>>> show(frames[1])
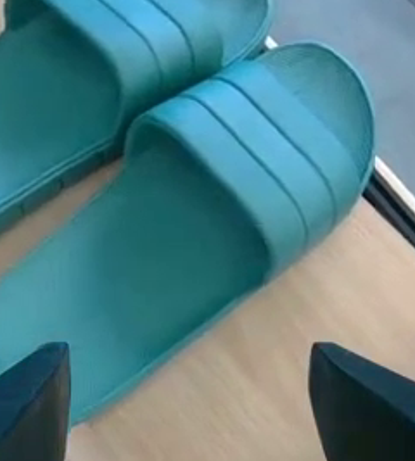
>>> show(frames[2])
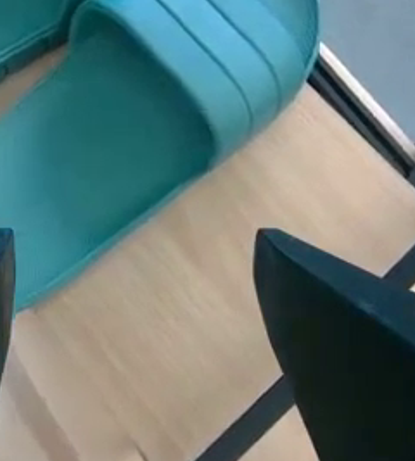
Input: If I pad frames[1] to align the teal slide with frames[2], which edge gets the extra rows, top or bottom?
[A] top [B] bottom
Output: B
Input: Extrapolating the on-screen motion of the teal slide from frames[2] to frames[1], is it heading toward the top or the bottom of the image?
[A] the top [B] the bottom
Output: B
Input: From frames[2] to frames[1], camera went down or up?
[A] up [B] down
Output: A
